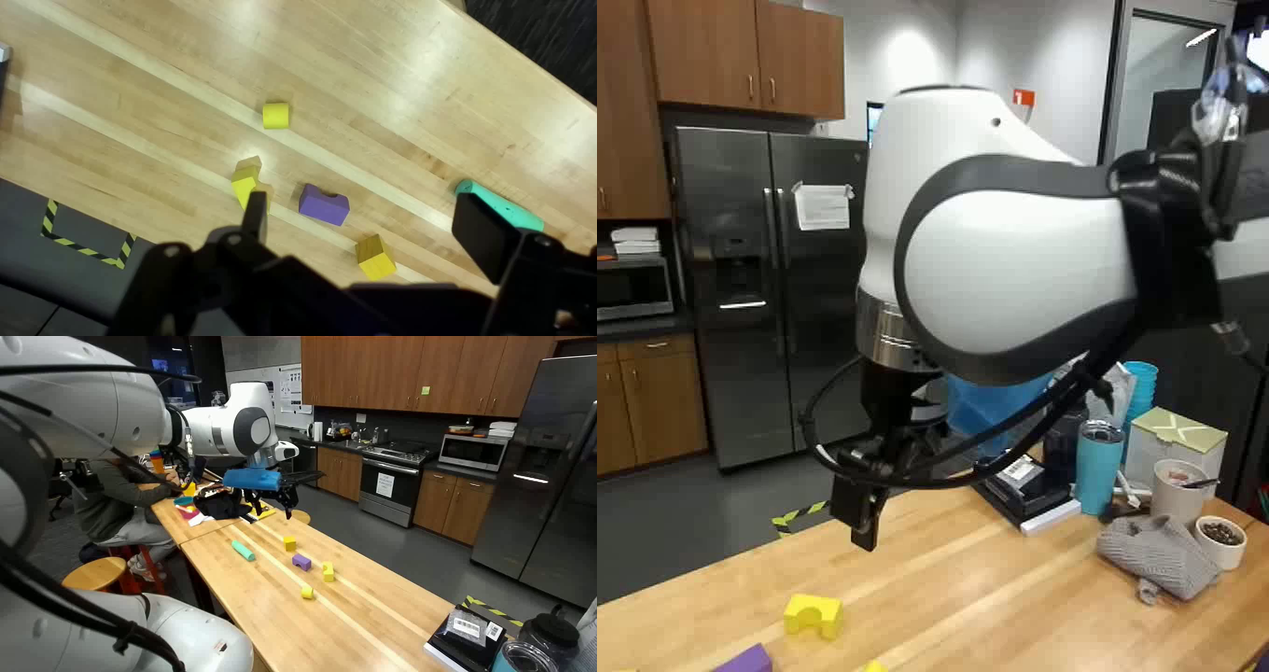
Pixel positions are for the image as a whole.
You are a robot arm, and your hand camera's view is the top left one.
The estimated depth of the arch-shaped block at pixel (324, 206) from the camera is 55 centimetres.
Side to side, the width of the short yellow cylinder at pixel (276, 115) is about 4 centimetres.
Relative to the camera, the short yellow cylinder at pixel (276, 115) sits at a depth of 48 centimetres.
